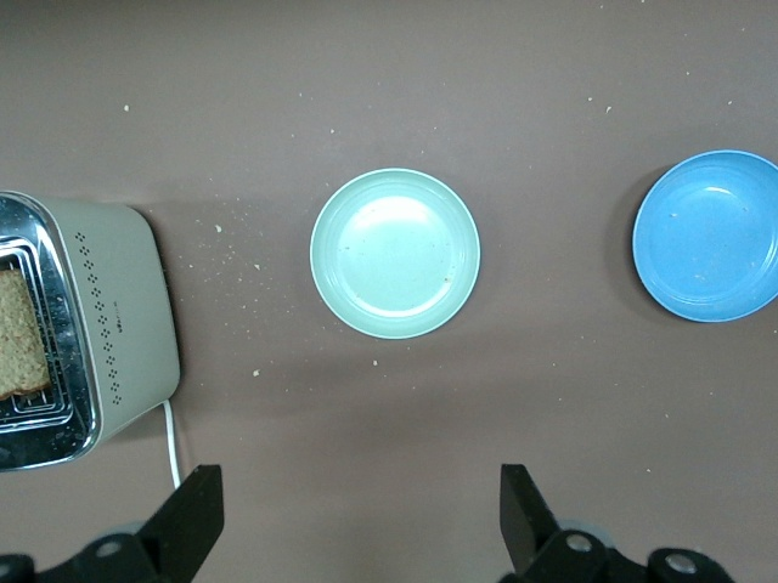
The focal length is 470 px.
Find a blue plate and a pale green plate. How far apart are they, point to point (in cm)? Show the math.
Blue plate: at (711, 237), depth ~ 55.8 cm
Pale green plate: at (395, 254), depth ~ 56.6 cm
Offset across the image ~ 37.8 cm
Depth offset = 56.6 - 55.8 = 0.8 cm
Straight-line distance = sqrt(offset across the image**2 + depth offset**2) = sqrt(37.8**2 + 0.8**2) = 37.8 cm
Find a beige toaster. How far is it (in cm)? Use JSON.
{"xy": [116, 316], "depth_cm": 45.9}
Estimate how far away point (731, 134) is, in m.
0.544
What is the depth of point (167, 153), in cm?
56.0
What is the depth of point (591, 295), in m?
0.573
